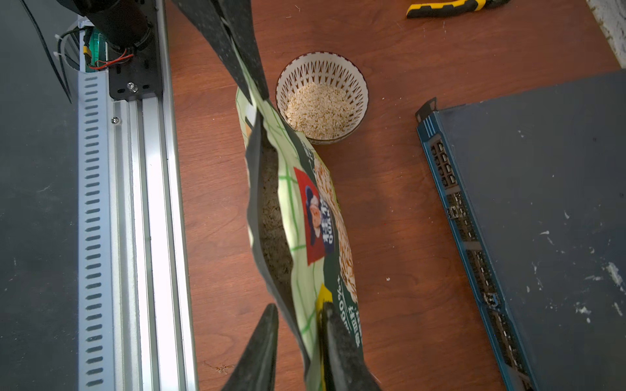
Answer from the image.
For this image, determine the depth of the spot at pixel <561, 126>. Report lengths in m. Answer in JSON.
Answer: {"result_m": 0.284}
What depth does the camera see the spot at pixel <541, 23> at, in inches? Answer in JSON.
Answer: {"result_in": 14.5}
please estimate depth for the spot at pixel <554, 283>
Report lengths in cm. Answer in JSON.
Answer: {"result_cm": 24.5}
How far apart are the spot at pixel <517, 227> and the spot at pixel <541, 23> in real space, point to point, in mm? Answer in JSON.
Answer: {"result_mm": 356}
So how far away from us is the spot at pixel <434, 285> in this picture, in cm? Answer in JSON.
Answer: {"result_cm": 28.3}
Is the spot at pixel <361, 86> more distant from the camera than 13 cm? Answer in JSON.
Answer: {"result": true}
